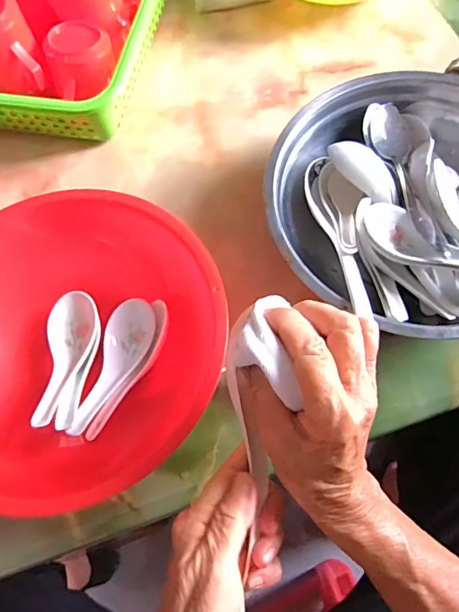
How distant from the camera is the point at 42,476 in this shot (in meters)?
0.366

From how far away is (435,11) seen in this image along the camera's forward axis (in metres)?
0.562

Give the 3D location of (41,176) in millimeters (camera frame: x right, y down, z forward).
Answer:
(-200, -139, 524)

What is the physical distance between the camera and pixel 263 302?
0.281 m

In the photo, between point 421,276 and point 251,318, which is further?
point 421,276

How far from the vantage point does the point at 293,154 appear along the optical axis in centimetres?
43.5

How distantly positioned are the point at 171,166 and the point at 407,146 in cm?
24.0

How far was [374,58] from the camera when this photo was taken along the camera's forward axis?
539 mm

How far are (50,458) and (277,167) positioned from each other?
303mm

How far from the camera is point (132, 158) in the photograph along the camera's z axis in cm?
52.0

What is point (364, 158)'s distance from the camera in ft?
1.409

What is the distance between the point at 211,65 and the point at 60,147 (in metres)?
0.201

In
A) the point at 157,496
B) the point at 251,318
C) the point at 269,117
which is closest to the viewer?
the point at 251,318

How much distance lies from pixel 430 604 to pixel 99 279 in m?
0.345

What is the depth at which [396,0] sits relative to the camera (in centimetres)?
57.5

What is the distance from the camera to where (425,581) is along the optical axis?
0.908 ft

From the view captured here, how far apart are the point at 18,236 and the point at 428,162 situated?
36.0 cm

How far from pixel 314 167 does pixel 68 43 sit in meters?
0.268

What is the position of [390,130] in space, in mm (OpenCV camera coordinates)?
(155, -169, 450)

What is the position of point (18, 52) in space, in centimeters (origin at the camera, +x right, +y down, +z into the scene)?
(-19.7, -23.9, 46.1)

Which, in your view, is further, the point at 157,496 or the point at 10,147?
the point at 10,147

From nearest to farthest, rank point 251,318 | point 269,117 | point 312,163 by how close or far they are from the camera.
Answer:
1. point 251,318
2. point 312,163
3. point 269,117

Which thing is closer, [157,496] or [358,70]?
[157,496]
